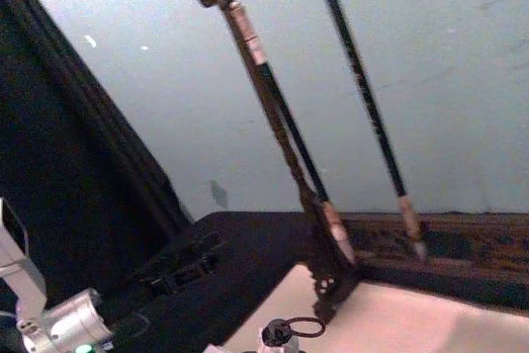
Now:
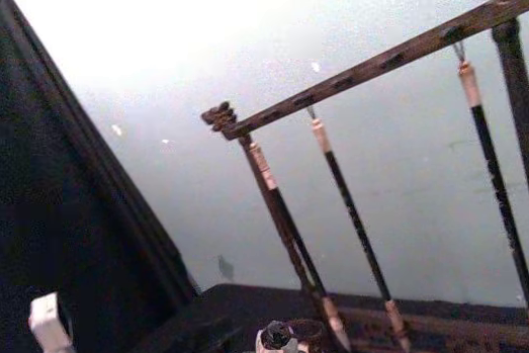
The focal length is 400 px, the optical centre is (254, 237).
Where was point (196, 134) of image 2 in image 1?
[176, 36]
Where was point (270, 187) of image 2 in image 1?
[258, 61]
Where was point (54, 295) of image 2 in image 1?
[0, 199]
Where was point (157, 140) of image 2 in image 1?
[134, 47]
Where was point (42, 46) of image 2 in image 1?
out of view
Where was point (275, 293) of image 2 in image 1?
[272, 216]
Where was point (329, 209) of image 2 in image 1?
[331, 111]
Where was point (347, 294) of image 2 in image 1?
[350, 212]
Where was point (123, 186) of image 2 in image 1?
[103, 106]
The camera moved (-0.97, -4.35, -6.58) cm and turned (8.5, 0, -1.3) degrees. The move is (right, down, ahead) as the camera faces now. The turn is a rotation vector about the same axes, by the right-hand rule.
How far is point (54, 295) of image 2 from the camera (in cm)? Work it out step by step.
In image 1: (0, 199)
Lens distortion: small
With the camera's turn undone = (0, 199) rotated by (-8.5, 0, 1.3) degrees = (1, 253)
Disparity in x = 1 − 54 = -53 px
Pixels from centre = 1 − 254 = -253 px
Depth = (focal length × move right − pixels from centre × move ahead) ÷ disparity = (400 × (-0.97) − (-253) × (-6.58)) ÷ (-53) = (-388 − 1664.74) ÷ (-53) = -2052.74 ÷ (-53) = 38.7 cm
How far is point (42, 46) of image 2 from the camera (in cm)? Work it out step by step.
In image 1: out of view, so can't triangulate
Depth ≈ 96.3 cm
